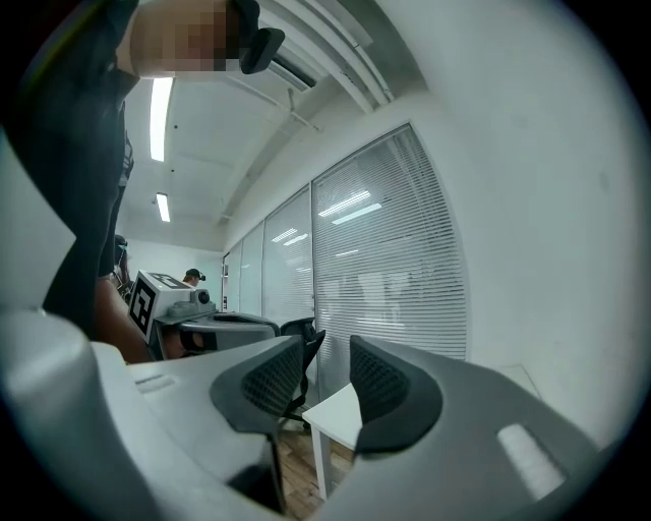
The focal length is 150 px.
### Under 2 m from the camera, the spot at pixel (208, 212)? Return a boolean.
False

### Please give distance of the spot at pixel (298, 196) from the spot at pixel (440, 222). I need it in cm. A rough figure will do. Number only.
155

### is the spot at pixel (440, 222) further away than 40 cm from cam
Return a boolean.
True

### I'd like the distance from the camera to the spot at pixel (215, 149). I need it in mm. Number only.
2000

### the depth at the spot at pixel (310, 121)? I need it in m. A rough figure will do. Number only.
1.92

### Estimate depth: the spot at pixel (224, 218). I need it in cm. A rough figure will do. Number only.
397

